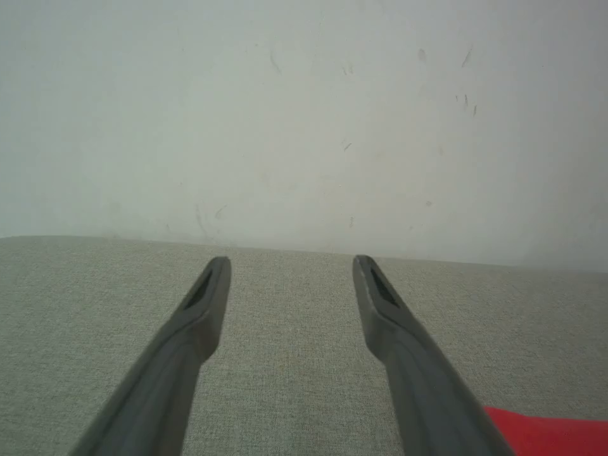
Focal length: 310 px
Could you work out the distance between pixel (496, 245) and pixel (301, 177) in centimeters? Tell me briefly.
Somewhere around 38.6 cm.
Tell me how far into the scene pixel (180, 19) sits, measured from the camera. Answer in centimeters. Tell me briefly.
Maybe 40.7 cm.
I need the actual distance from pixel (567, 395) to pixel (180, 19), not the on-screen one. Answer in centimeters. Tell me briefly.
The distance is about 58.0 cm.
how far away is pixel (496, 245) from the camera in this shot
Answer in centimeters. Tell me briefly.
Close to 57.9 cm.
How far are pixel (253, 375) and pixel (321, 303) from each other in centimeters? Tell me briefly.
Estimated: 10.7 cm.
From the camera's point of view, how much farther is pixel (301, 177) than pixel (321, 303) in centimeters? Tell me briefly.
About 19.7 cm further away.
